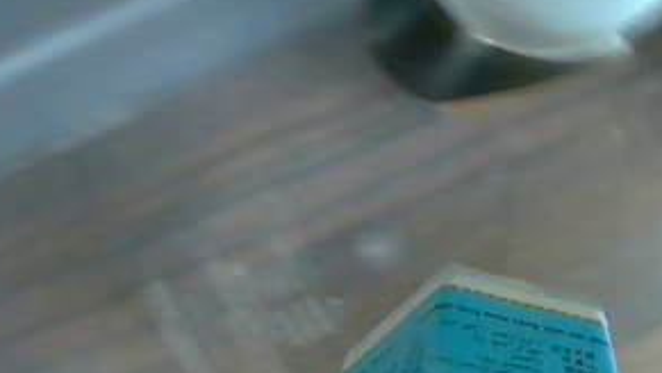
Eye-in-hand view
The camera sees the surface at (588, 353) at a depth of 87 millimeters.
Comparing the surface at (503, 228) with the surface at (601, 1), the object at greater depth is the surface at (503, 228).
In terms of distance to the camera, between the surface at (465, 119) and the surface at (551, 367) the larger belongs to the surface at (465, 119).
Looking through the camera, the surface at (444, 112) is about 192 millimeters away.
